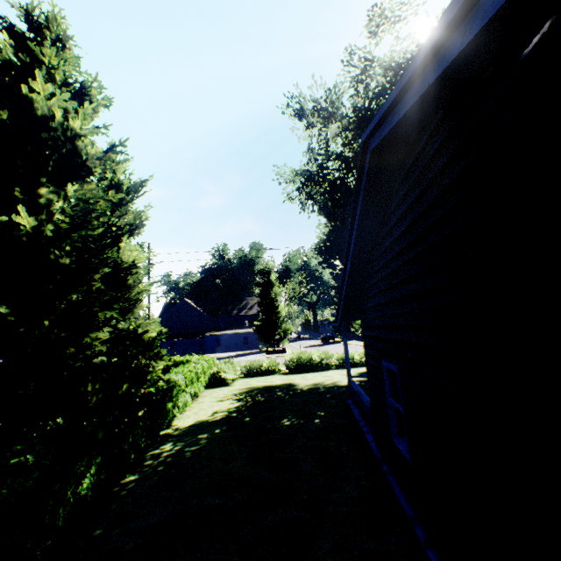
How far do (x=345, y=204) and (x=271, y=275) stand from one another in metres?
31.0

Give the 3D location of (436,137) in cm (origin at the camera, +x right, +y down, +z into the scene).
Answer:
(164, -150, 293)

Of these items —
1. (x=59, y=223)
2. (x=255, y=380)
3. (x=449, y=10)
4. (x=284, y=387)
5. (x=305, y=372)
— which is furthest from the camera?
(x=305, y=372)

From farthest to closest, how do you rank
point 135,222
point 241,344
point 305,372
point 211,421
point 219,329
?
1. point 219,329
2. point 241,344
3. point 305,372
4. point 135,222
5. point 211,421

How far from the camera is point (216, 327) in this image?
58.4m

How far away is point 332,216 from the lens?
21.5m

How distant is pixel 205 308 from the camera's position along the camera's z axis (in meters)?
61.0

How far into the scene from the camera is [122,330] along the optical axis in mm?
8320

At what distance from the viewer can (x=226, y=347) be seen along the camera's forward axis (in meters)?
53.0

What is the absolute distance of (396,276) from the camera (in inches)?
181

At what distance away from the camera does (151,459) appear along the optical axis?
8258 mm

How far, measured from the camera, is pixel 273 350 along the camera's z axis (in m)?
38.9

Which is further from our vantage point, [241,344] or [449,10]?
[241,344]

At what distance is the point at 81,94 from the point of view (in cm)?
902

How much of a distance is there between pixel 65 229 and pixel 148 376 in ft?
20.4

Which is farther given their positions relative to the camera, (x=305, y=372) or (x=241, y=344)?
(x=241, y=344)

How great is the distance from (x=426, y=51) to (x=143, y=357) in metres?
12.0

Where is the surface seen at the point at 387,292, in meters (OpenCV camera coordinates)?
(1.98, 0.22, 5.17)

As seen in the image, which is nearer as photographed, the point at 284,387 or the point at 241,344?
the point at 284,387

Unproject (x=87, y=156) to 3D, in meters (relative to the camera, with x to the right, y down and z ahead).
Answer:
(-5.70, -3.65, 8.27)

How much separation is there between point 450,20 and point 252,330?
54.0 m

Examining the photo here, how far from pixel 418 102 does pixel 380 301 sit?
4.07m

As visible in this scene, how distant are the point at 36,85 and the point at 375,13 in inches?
823
